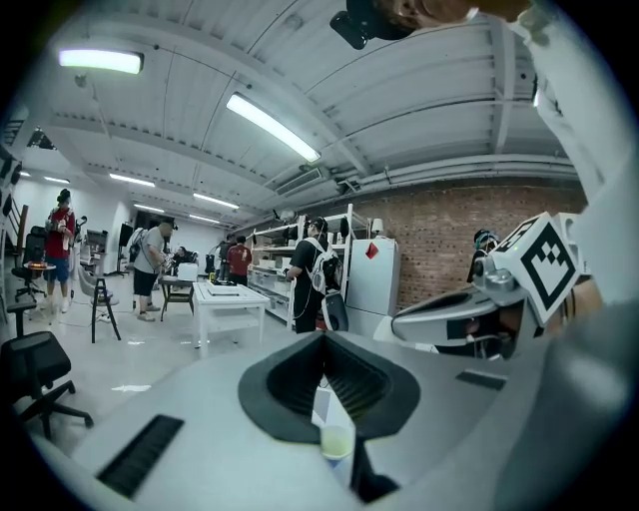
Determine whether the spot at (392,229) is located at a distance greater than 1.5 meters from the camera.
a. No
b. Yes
b. Yes
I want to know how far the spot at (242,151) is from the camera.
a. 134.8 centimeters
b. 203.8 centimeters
b. 203.8 centimeters
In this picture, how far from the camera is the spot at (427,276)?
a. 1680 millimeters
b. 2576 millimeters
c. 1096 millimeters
a. 1680 millimeters
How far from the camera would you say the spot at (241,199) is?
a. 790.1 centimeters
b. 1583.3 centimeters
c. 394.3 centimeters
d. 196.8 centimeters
c. 394.3 centimeters
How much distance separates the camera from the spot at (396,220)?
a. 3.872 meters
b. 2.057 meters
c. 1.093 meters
b. 2.057 meters
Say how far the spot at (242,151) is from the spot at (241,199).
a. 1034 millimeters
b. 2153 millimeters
b. 2153 millimeters
